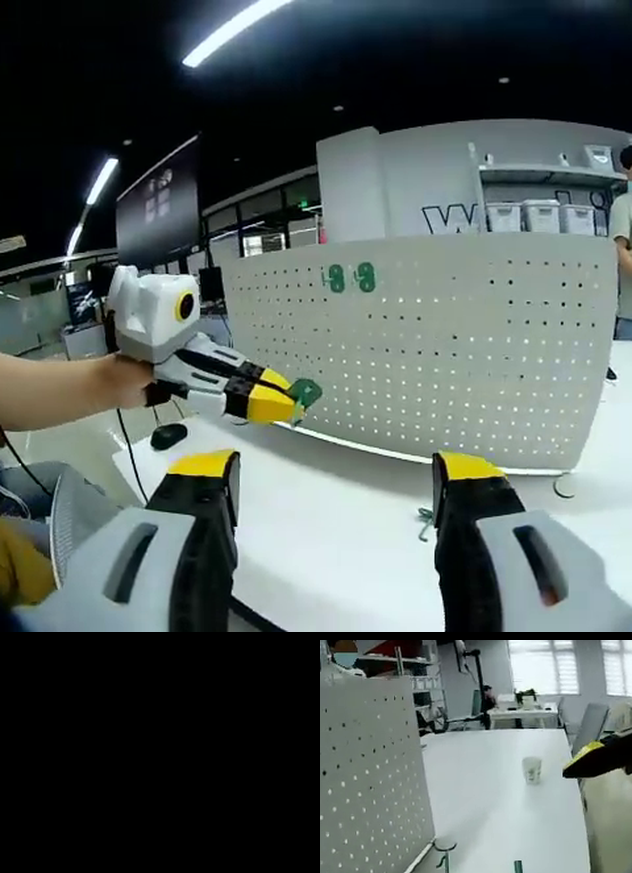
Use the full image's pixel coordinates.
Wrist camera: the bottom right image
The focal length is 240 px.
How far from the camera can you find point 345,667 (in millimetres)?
1419

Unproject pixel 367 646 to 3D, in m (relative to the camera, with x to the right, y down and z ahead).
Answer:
(-1.857, -2.052, 3.696)

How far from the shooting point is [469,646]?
5.716 meters

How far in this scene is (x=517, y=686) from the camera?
5732 mm

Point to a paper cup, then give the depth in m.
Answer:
(532, 771), 0.813 m

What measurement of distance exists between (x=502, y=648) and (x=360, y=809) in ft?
19.490

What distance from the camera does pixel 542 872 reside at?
0.406 meters

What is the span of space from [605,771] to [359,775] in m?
0.311

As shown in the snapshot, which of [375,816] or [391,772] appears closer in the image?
[375,816]

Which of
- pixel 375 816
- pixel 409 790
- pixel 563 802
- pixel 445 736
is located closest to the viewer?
pixel 375 816

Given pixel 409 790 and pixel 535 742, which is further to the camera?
pixel 535 742

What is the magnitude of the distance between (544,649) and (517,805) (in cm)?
563.1

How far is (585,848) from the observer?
45.5 cm

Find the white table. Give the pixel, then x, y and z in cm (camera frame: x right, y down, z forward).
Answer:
(517, 836), at (10.0, 18.2, 53.5)

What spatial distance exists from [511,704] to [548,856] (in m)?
3.542

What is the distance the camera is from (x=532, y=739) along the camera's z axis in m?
1.544

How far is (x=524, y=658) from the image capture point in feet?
18.075

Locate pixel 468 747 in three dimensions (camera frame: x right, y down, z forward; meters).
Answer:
(-0.044, -0.055, 1.453)

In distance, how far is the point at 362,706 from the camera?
328 millimetres
